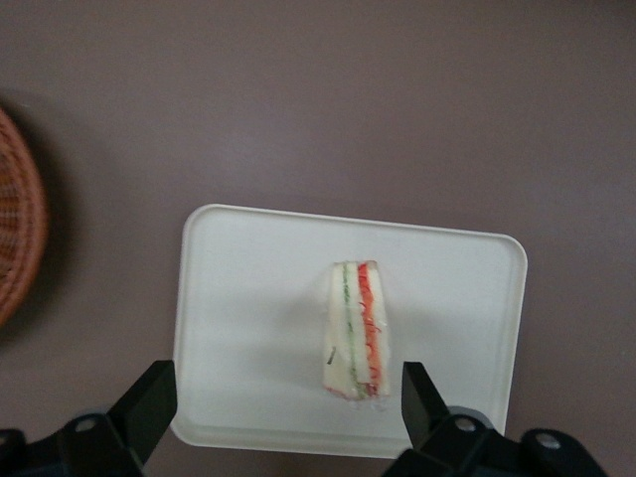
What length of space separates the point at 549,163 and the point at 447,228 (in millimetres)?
138

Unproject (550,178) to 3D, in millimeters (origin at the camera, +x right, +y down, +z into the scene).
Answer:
(260, -74, 435)

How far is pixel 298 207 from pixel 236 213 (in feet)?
0.222

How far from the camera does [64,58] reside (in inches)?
15.65

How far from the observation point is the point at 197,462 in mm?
431

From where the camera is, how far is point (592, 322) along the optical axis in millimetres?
447

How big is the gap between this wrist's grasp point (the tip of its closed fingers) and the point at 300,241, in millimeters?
263

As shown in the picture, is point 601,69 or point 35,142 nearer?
point 35,142

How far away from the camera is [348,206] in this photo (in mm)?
424

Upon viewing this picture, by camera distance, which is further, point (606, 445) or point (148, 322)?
point (606, 445)

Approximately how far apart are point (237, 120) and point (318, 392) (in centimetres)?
31.1

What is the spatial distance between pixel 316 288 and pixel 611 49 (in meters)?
0.425

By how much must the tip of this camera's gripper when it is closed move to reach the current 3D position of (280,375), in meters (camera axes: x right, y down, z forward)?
(-0.032, 0.094, 0.264)

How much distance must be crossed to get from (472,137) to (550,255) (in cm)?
16.3

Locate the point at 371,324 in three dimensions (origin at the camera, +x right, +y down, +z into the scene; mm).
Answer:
(49, 78, 373)

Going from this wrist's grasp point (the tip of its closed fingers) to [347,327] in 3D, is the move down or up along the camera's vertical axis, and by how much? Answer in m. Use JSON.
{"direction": "down", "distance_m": 0.028}

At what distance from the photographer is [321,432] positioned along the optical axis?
434 millimetres

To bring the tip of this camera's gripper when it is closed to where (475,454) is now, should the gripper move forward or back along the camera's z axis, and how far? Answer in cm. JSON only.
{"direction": "back", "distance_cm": 7.1}

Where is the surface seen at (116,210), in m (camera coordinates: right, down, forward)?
(-0.217, -0.036, 0.409)

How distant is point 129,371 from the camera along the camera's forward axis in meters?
0.420

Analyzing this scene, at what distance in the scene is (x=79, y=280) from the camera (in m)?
0.410

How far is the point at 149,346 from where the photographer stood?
0.420 m

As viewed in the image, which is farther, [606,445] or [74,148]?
[606,445]

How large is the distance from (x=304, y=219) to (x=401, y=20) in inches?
9.47

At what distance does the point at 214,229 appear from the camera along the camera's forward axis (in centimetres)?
41.3
